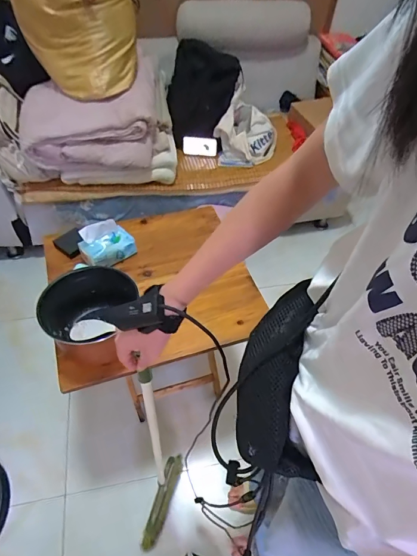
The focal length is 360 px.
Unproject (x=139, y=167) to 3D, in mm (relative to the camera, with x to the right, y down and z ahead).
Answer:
(-311, -491, 1749)

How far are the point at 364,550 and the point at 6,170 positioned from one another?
190.4cm

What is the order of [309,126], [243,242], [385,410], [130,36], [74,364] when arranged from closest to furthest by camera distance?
[385,410]
[243,242]
[74,364]
[130,36]
[309,126]

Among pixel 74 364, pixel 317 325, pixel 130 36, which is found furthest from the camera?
pixel 130 36

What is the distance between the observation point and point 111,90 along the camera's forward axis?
1.643 m

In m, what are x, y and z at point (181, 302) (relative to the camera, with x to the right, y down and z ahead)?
(-0.033, 0.034, 0.457)

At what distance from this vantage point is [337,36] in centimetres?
222.4

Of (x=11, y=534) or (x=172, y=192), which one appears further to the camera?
(x=172, y=192)

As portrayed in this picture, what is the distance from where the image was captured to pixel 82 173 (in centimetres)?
171.7

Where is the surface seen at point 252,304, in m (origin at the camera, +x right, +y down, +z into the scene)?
(0.129, 0.084, 1.024)

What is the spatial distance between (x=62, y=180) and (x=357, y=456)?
1.735 meters

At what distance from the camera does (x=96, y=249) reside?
1.113 m

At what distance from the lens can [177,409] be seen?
1.315 metres

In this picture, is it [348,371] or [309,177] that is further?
[309,177]

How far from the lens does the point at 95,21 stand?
150.1 cm

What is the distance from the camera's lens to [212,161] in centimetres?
193.2

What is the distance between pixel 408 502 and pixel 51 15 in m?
1.847

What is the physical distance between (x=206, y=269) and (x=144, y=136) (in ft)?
4.515

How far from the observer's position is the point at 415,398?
8.99 inches

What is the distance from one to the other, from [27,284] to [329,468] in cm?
189.8

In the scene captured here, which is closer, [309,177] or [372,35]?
[372,35]

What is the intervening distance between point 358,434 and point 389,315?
11.0 cm

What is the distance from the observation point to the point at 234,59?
189.1cm
